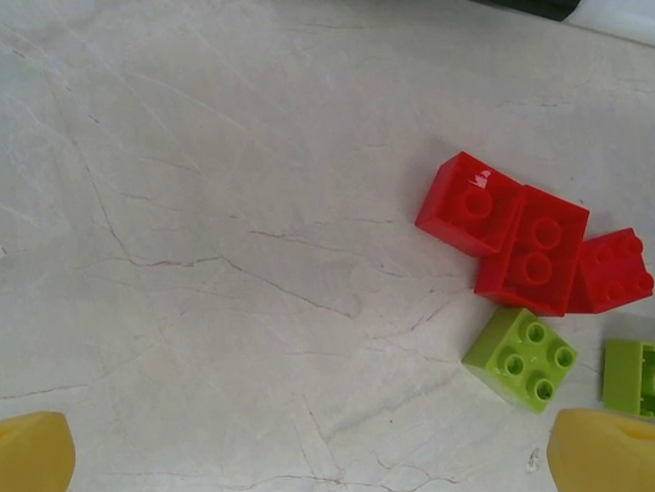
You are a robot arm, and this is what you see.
straight-line distance the red legos at <532, 249> to the surface at <509, 150> (mm):
53
lens-to-surface at <543, 424> distance (mm):
216
depth of the table at <167, 267> (mm):
189
distance from camera to the red legos at <532, 249> (mm):
204
the surface at <248, 441> z-depth (mm):
187
